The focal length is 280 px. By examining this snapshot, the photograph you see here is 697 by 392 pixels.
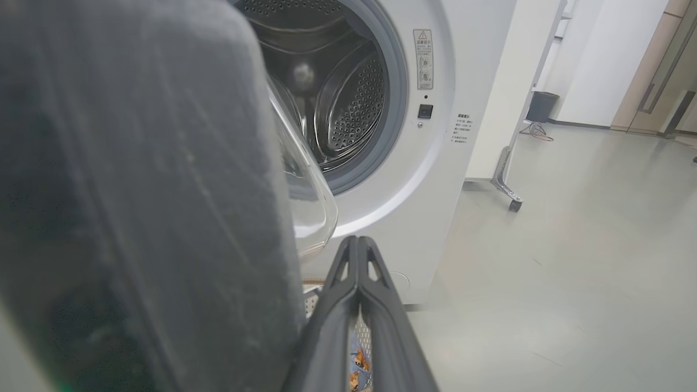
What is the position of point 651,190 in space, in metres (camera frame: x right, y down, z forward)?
(1.713, -0.034, 1.501)

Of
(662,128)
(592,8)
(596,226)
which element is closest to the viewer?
(596,226)

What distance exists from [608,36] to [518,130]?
2291 millimetres

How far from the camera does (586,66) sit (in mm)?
2499

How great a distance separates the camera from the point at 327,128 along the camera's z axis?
0.714m

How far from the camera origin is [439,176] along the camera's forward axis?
18.41 inches

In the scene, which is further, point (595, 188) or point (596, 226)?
point (595, 188)

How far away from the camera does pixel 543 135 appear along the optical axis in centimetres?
231.7

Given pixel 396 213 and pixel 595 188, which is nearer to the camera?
pixel 396 213

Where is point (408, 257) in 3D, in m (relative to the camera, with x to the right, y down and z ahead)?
(0.116, 0.117, 0.534)

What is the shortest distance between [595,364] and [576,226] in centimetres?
66.6

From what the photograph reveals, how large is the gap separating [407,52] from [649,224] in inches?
56.84

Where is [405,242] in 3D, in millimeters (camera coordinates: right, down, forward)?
(105, 87, 517)

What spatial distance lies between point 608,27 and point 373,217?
3.237 meters

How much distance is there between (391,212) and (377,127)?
0.467ft

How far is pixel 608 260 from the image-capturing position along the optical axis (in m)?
0.867

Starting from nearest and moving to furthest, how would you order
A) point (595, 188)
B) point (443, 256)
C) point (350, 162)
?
point (350, 162) < point (443, 256) < point (595, 188)

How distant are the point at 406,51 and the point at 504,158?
993 millimetres

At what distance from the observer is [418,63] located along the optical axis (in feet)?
1.329

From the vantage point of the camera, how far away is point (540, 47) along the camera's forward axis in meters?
1.003

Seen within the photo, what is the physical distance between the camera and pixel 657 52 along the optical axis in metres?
2.441

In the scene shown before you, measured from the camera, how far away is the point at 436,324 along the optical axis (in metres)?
0.593
